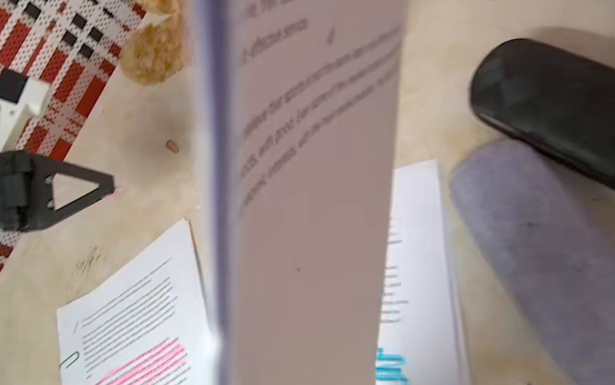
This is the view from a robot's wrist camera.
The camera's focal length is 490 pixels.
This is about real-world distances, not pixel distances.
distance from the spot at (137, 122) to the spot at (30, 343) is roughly 0.307 m
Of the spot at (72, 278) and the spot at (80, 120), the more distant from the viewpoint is the spot at (80, 120).
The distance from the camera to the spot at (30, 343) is 0.587 m.
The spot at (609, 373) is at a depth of 0.303 m.
